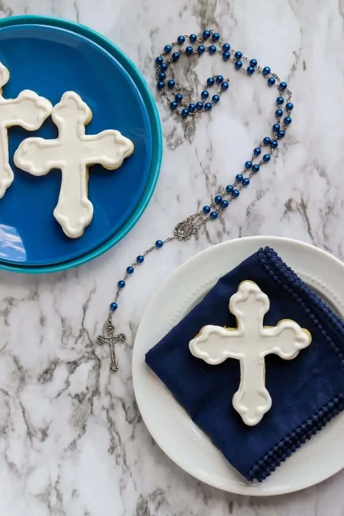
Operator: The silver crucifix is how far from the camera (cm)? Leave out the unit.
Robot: 64.6
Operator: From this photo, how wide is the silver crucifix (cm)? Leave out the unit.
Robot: 2.2
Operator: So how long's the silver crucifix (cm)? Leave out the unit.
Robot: 4.2
